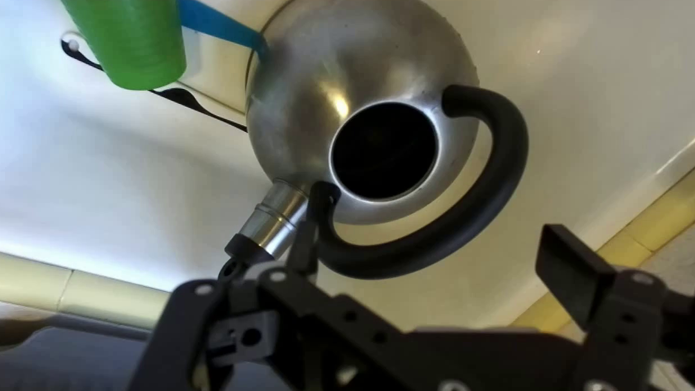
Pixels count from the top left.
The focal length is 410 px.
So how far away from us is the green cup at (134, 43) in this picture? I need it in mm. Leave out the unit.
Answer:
282
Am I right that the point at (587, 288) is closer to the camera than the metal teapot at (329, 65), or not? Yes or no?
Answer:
Yes
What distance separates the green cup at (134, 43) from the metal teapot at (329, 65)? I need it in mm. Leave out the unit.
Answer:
136
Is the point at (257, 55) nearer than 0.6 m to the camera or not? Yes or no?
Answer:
Yes
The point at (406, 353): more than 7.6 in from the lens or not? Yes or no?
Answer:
No
